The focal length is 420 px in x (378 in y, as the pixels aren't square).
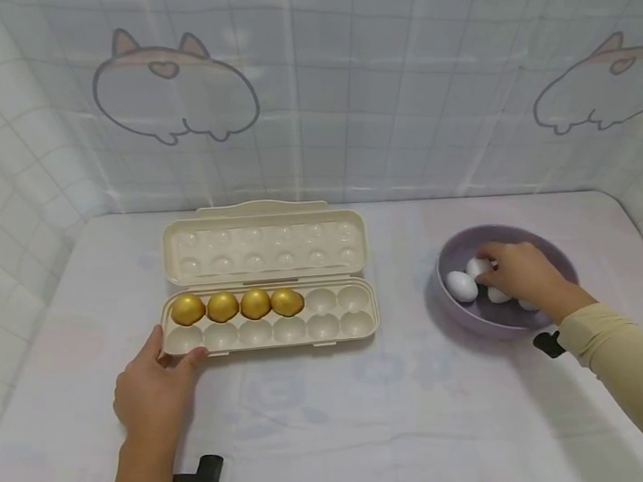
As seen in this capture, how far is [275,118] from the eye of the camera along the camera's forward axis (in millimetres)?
638

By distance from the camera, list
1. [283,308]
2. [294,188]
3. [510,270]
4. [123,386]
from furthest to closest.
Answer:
[294,188], [283,308], [510,270], [123,386]

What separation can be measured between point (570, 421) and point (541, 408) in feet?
0.125

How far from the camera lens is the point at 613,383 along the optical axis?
38.2 cm

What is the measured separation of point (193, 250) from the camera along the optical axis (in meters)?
0.658

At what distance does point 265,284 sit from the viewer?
0.632 m

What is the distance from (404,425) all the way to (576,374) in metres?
0.257

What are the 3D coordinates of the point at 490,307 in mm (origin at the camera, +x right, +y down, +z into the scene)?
(261, 113, 615)

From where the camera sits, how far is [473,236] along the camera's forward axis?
24.84 inches

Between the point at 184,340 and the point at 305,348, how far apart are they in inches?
6.63

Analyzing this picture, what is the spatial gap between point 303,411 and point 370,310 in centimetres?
18.1

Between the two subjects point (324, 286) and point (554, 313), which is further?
point (324, 286)

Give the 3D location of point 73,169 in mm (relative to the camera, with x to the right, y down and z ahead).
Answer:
(-394, -124, 725)

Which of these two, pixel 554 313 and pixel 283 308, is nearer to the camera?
pixel 554 313

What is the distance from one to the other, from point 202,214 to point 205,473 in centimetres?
38.5

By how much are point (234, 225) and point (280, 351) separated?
8.81 inches

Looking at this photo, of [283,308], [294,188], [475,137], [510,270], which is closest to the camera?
[510,270]

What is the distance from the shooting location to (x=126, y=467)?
0.433 meters

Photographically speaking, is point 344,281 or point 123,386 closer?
point 123,386

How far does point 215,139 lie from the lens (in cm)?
66.6

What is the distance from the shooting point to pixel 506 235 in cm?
62.4

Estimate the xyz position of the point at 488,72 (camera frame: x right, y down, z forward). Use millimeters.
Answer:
(226, -251, 567)

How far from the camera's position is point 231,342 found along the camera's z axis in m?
0.592
